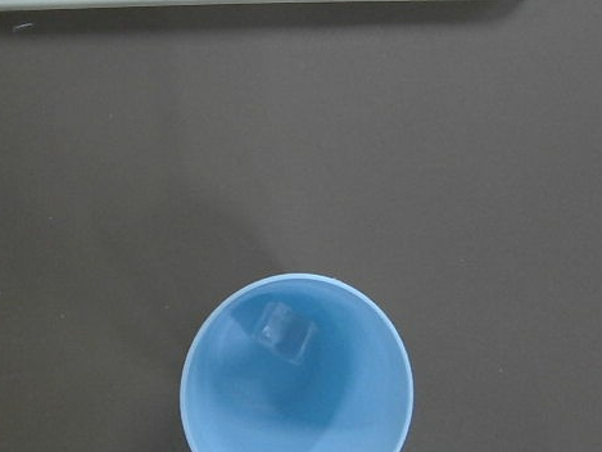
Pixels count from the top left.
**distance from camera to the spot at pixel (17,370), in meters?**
The depth is 0.255 meters.

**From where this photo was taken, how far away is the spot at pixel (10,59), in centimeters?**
26.3 centimeters.

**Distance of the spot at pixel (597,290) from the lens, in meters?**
It's 0.305 meters away.

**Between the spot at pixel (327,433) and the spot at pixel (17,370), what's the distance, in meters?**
Roughly 0.136 meters in a straight line.

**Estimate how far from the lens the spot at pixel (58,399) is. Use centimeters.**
Around 25.7 centimeters.

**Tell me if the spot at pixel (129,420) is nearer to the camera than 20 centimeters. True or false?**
False.

